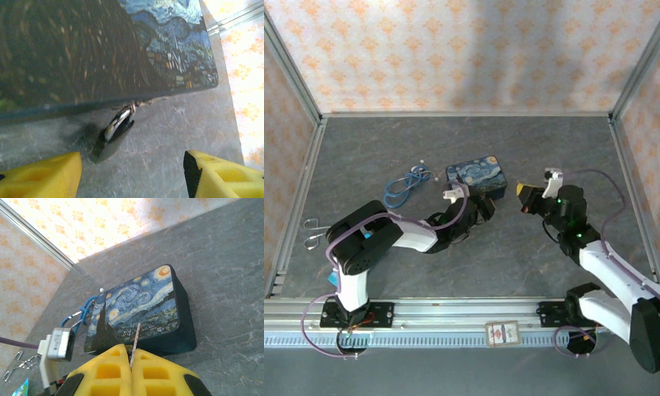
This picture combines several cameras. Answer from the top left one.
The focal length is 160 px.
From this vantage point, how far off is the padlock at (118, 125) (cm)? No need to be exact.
about 10 cm

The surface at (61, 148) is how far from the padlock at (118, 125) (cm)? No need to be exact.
about 4 cm

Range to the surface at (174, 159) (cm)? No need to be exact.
about 20 cm

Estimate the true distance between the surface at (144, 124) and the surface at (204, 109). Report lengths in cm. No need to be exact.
about 19 cm

